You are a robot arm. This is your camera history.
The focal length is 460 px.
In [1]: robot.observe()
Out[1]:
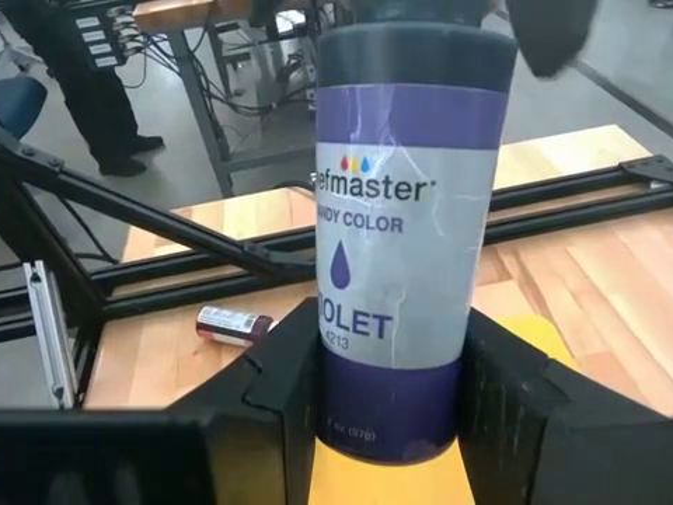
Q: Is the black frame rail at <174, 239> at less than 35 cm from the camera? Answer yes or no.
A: No
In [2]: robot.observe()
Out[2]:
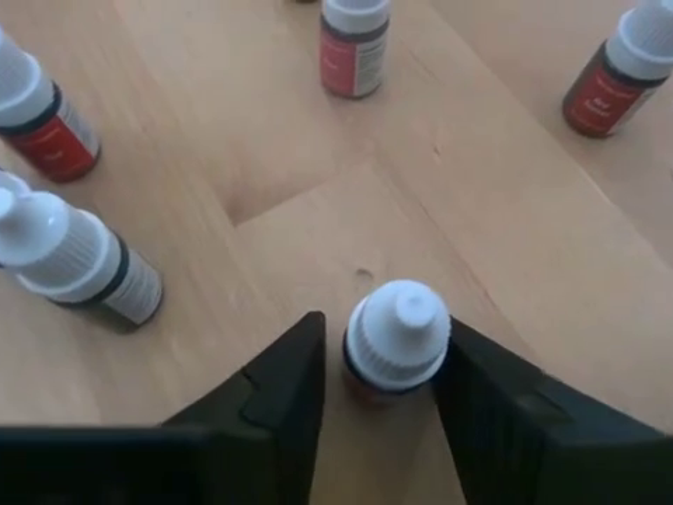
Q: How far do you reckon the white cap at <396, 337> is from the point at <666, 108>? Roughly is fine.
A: 12 cm
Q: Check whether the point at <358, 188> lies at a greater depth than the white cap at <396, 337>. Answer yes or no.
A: Yes
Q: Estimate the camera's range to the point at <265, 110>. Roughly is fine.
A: 13 cm
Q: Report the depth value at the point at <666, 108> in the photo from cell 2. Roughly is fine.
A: 13 cm
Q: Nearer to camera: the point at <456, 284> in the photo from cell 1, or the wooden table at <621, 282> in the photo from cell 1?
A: The point at <456, 284> in the photo from cell 1
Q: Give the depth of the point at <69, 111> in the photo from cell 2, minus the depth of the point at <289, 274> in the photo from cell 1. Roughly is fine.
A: -42 cm
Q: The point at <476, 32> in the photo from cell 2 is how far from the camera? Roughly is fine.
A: 14 cm
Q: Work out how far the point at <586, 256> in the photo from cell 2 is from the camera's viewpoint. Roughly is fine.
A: 11 cm
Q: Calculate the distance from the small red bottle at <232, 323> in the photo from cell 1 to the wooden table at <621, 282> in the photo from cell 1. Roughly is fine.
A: 42 cm
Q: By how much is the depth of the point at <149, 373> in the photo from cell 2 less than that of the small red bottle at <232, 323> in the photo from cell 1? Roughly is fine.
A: 37 cm
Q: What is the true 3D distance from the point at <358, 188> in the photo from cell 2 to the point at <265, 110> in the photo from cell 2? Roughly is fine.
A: 4 cm
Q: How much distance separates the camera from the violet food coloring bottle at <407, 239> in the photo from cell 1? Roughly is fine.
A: 7 cm
